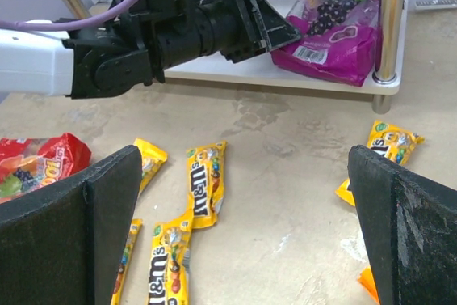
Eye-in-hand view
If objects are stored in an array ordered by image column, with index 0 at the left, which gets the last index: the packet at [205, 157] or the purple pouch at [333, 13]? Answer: the purple pouch
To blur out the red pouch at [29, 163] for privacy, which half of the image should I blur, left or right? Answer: left
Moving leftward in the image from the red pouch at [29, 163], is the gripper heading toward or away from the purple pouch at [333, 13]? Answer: away from
